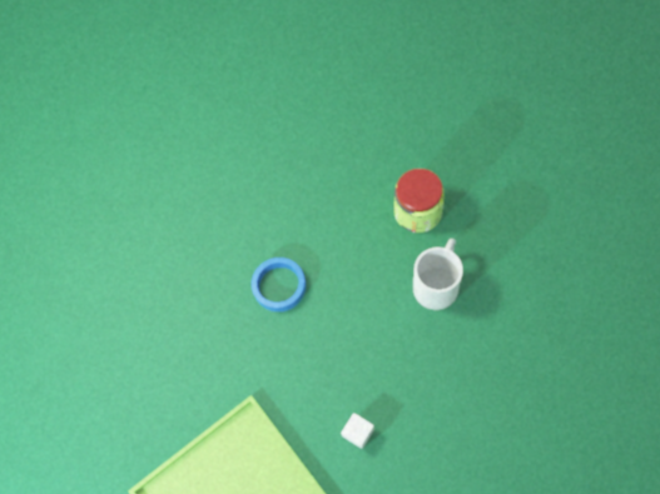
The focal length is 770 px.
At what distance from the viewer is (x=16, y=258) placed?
56.96 inches

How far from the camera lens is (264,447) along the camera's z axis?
4.170 ft

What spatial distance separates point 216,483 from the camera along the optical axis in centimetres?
125.5

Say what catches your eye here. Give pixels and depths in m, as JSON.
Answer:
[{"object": "block", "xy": [357, 430], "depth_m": 1.234}, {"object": "mug", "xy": [437, 277], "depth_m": 1.359}]

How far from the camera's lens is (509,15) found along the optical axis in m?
1.566

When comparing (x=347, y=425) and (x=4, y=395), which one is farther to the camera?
(x=4, y=395)

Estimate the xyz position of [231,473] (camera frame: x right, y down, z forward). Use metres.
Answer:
(-0.163, 0.374, 1.259)

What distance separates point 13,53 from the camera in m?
1.632

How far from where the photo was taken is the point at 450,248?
1.294 m

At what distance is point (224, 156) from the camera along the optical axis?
149.4 cm

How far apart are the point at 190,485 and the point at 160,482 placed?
0.051 meters

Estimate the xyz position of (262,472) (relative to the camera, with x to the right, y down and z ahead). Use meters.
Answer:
(-0.111, 0.371, 1.256)

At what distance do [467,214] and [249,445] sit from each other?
1.858 feet

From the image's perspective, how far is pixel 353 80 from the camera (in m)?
1.536

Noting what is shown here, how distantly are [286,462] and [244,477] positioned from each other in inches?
2.83

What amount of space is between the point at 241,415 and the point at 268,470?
0.104 m
